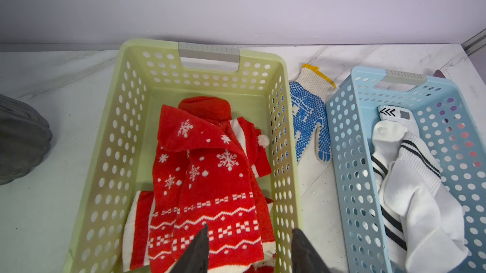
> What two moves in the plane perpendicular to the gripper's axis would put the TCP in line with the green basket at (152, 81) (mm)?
left: 154 / up: 33
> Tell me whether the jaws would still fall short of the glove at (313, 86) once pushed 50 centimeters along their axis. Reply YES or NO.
NO.
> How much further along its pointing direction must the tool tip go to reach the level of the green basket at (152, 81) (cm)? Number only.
22.2
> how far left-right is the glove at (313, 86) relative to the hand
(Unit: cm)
right: 11.4
